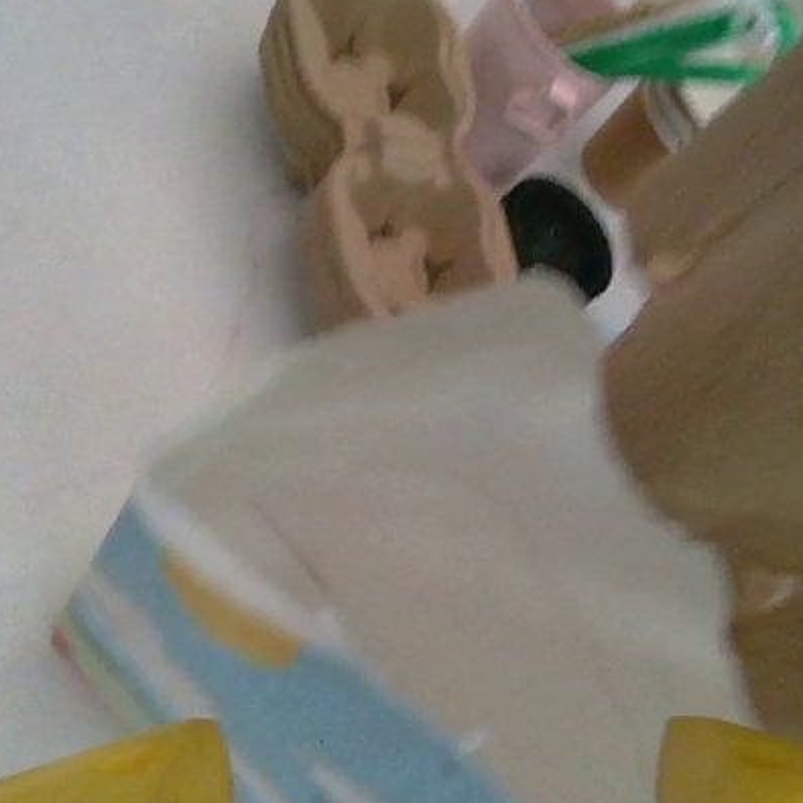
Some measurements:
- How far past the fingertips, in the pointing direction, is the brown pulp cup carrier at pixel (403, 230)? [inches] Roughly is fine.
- The brown pulp cup carrier at pixel (403, 230): 15 in.
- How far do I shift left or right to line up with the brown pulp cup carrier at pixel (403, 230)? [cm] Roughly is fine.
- Something like 2 cm left.
